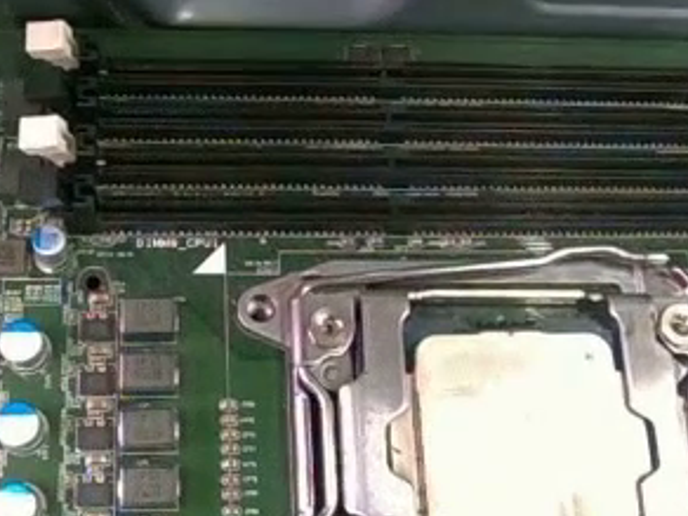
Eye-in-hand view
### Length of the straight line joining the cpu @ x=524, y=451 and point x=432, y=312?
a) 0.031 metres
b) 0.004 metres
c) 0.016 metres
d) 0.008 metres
a

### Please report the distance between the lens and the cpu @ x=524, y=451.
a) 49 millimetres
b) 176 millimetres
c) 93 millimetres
b

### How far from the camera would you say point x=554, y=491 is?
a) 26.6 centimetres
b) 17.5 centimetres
b

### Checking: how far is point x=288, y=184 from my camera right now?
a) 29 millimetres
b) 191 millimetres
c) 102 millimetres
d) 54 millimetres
b

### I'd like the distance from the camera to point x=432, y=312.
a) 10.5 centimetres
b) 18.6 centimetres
b

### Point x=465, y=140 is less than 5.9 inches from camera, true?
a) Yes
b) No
b

